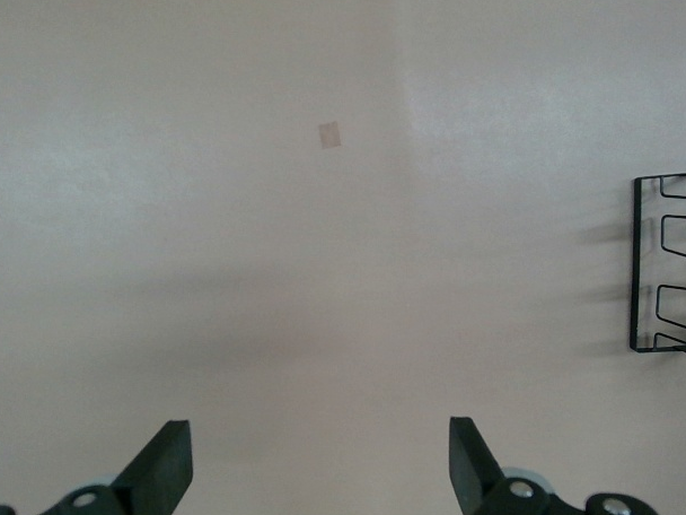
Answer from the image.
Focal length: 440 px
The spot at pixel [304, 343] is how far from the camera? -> 58.5 centimeters
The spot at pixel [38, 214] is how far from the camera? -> 57.7 centimeters
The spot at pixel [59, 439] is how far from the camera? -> 62.3 centimeters
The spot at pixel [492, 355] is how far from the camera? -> 57.5 centimeters
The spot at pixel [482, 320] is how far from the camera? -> 56.9 centimeters
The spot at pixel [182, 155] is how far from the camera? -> 55.7 centimeters
